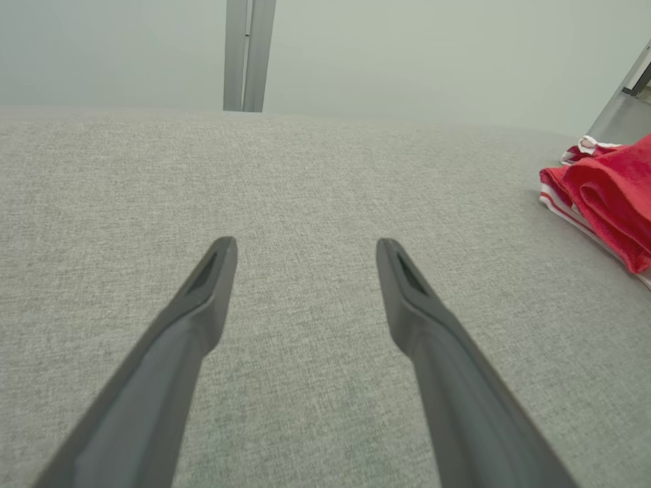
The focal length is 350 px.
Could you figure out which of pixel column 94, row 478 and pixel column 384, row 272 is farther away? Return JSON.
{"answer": "pixel column 384, row 272"}
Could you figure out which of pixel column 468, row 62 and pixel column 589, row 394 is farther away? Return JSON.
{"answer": "pixel column 468, row 62"}
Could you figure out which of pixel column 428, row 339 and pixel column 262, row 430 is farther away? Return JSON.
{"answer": "pixel column 262, row 430"}
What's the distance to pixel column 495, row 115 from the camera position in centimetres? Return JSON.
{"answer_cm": 86.4}
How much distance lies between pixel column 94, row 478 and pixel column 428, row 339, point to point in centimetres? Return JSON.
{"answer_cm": 6.4}
